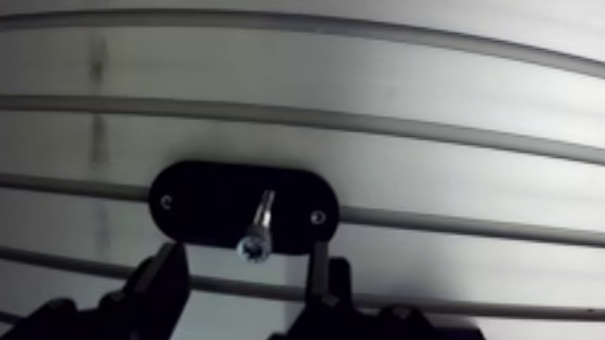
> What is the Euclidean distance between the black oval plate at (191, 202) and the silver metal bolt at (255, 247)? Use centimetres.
5.6
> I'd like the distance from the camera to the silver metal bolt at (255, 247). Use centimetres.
22.7
